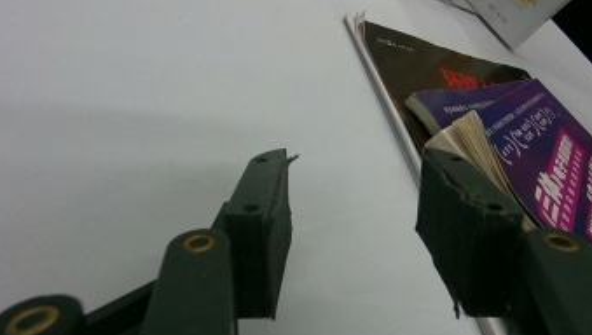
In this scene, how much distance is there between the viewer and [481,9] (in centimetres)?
37.8

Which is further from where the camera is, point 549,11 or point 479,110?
point 549,11

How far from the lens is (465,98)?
0.231 m

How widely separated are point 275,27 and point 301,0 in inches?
1.77

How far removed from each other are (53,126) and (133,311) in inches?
3.26

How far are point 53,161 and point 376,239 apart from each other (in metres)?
0.114

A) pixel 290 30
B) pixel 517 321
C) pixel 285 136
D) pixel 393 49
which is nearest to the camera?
pixel 517 321

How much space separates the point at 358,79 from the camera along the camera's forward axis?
21.5cm

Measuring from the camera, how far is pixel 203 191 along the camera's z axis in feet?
0.431

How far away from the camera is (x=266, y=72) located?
0.183m

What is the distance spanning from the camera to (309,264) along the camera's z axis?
0.133 m

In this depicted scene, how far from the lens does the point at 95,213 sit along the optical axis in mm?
113

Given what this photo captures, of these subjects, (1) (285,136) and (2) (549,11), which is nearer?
(1) (285,136)

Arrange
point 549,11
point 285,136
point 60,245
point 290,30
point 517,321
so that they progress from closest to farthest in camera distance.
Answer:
1. point 517,321
2. point 60,245
3. point 285,136
4. point 290,30
5. point 549,11

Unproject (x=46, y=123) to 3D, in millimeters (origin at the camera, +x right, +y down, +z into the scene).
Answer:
(-77, -14, 122)

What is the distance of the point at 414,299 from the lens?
0.143 meters

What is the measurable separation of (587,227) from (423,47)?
156 mm

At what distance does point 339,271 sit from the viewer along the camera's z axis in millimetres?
137

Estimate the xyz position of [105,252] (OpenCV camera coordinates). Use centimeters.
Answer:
(-5.2, 2.3, 10.8)

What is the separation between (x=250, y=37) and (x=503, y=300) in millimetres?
165

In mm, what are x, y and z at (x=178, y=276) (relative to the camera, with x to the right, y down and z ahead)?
(-18, 17, 61)

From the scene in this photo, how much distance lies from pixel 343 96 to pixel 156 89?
0.094m

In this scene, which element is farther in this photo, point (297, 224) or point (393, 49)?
point (393, 49)
